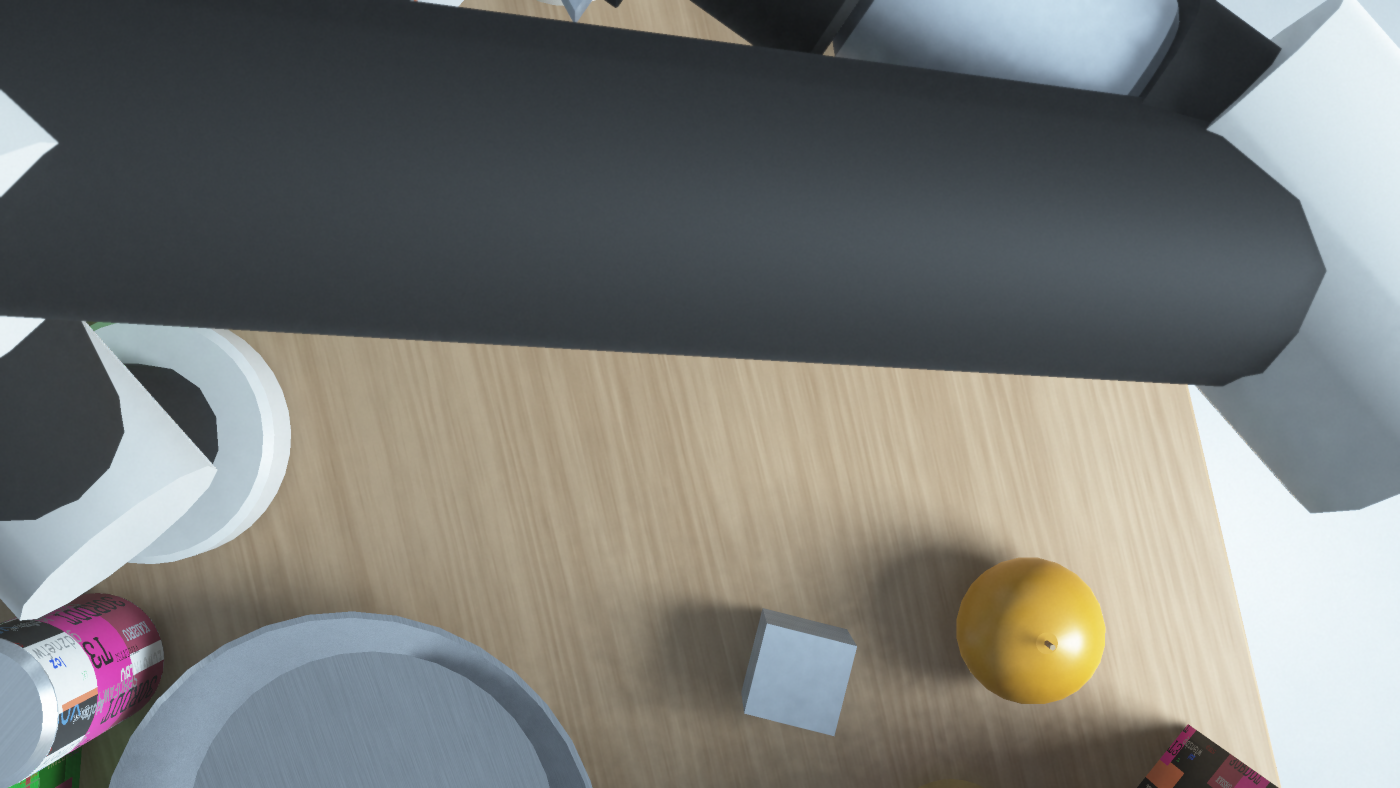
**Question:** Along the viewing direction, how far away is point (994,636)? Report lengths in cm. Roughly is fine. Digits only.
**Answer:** 63

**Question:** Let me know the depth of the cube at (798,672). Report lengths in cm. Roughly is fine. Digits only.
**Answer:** 64

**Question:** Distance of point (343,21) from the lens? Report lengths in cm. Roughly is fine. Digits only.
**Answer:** 26

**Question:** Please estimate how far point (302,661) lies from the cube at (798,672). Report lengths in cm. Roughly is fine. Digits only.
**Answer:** 25

